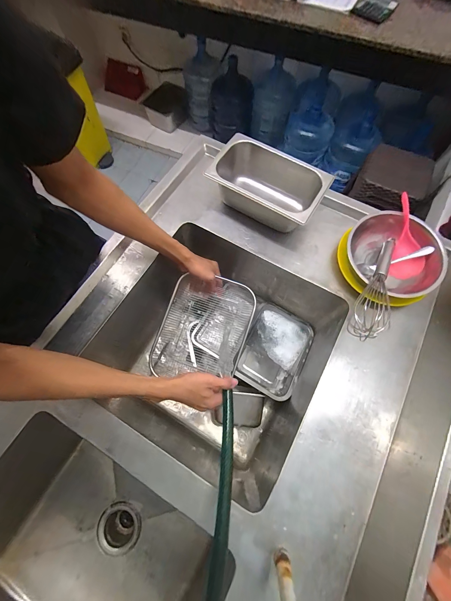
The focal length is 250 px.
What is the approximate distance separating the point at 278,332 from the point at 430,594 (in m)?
0.546

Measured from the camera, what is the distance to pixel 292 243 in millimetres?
620

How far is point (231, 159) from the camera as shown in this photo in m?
0.663

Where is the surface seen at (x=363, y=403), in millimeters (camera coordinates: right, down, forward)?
(271, 203, 485)

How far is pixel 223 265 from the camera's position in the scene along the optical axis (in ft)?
2.477

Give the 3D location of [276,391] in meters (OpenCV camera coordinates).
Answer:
(0.145, 0.256, 0.698)

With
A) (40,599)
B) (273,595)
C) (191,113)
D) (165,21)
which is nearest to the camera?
(273,595)

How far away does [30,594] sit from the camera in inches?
23.44

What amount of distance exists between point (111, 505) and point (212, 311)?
600 millimetres

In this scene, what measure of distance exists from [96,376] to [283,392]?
0.492 meters

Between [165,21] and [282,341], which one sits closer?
[282,341]

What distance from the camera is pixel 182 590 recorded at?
616 millimetres

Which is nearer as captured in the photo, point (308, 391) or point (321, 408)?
point (321, 408)

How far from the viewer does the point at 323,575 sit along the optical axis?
39.6 cm

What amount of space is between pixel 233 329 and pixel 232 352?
7.3 centimetres

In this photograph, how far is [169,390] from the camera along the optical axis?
0.441 m

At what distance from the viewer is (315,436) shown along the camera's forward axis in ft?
1.540

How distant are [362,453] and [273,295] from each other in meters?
0.439

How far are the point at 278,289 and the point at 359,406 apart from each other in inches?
13.70

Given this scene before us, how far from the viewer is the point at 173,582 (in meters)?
0.619

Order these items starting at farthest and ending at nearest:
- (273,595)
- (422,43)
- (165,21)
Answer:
(165,21)
(422,43)
(273,595)

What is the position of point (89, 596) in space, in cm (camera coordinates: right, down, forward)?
(-33.3, 72.5, 60.5)

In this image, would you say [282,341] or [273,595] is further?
[282,341]
